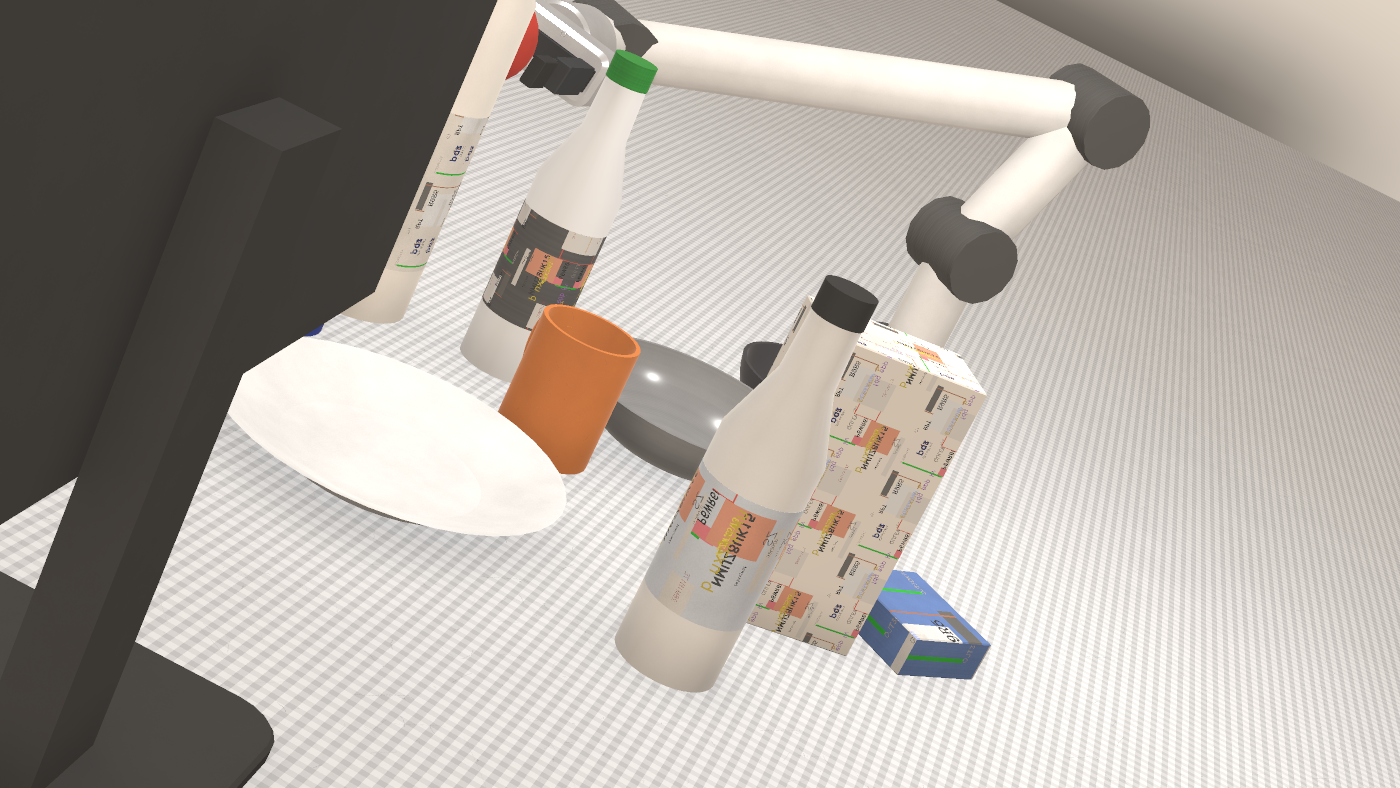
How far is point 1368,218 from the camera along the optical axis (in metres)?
4.72

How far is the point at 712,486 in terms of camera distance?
104.2 cm

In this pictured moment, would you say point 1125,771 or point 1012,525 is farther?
point 1012,525

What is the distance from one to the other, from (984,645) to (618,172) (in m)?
0.39

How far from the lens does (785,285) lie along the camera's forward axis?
1904 millimetres

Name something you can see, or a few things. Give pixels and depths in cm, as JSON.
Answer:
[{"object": "plate", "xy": [397, 441], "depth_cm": 119.0}, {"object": "mug", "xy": [569, 383], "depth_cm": 123.8}]

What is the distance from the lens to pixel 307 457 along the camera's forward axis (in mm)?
1118

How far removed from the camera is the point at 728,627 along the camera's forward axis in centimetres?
106.4

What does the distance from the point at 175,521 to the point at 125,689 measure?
0.12m

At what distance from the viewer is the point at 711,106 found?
8.244 feet

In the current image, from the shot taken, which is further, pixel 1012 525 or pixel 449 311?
pixel 1012 525

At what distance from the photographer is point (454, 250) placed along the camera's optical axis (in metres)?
1.57

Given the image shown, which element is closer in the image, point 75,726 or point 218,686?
point 75,726

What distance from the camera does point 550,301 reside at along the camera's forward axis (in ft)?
4.42

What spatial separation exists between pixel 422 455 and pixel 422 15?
0.40 meters

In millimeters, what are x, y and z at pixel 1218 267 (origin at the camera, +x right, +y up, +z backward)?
(801, 195, -3118)

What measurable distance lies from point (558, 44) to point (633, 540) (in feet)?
1.55

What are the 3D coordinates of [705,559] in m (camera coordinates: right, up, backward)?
(0.003, -0.086, -1.046)
